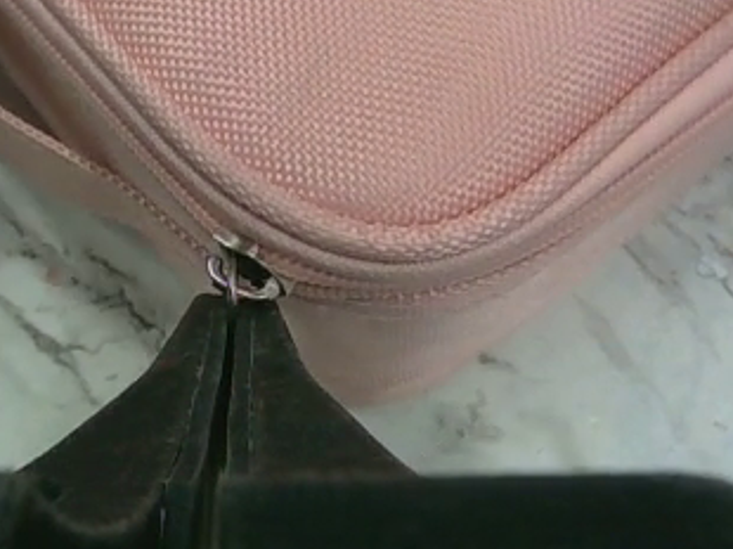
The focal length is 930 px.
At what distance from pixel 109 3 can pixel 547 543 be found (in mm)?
121

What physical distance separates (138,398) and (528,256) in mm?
64

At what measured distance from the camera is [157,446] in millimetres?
87

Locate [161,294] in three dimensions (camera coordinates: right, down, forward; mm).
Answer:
(-50, 5, 226)

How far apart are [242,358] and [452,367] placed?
111 mm

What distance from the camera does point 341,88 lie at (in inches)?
5.24

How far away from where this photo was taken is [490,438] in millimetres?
223

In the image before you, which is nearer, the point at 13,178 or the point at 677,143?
the point at 677,143

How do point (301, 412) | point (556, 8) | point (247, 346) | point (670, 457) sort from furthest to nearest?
point (670, 457), point (556, 8), point (247, 346), point (301, 412)

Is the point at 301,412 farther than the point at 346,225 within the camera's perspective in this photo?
No

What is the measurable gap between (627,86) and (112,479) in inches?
3.78

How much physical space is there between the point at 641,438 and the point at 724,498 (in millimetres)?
197

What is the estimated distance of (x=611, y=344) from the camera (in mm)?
231

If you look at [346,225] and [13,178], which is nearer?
[346,225]

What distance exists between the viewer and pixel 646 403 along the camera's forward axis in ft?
0.748

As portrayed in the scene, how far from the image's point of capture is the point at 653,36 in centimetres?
14.1

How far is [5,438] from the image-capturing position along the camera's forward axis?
21.3 cm

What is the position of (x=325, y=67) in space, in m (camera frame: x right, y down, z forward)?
(-0.006, -0.030, 0.134)

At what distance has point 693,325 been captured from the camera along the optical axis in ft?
0.770

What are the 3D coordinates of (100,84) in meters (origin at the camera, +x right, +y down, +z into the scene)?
(-0.040, -0.029, 0.135)

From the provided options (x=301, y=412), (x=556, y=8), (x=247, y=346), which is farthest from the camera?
(x=556, y=8)

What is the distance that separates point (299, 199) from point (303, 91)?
17 millimetres

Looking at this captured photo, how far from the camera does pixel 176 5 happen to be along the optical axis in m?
0.135
